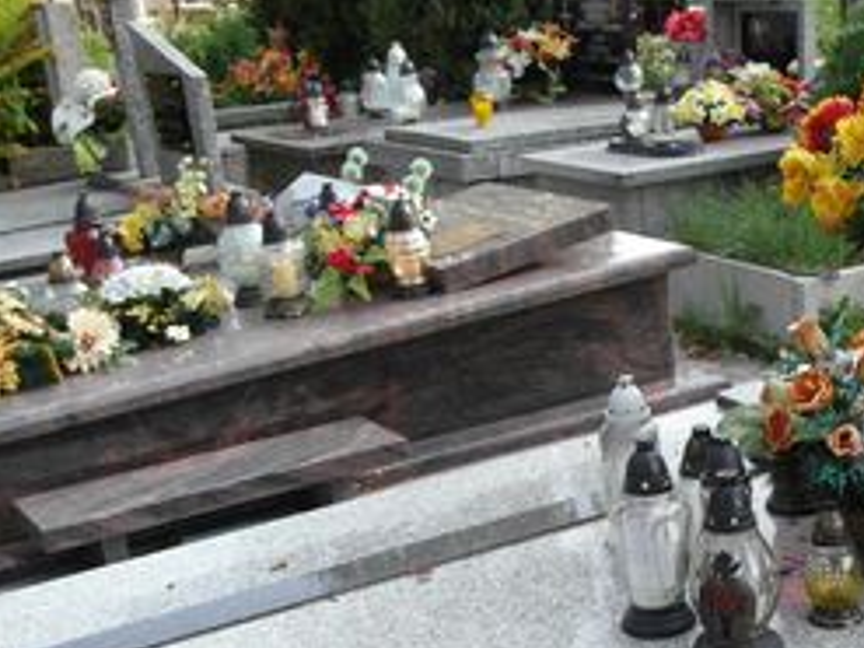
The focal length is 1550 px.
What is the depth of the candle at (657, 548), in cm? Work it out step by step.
Edge pixels: (647, 430), (658, 640)
Real span ≈ 34.3 cm
Span in pixels = √((658 − 647)² + (640 − 430)²) = 210 px
Distance from the camera = focal length × real span / span in pixels = 1550 × 34.3 / 210 = 253.2 cm
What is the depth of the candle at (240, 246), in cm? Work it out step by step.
Edge pixels: (243, 191), (237, 301)
Real span ≈ 32.4 cm
Span in pixels = √((243 − 237)² + (301 − 191)²) = 110 px
Distance from the camera = focal length × real span / span in pixels = 1550 × 32.4 / 110 = 456.5 cm
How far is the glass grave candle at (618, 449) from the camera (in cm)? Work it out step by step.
Edge pixels: (635, 380), (603, 511)
Real span ≈ 23.5 cm
Span in pixels = √((635 − 603)² + (511 − 380)²) = 135 px
Distance from the camera = focal length × real span / span in pixels = 1550 × 23.5 / 135 = 269.8 cm
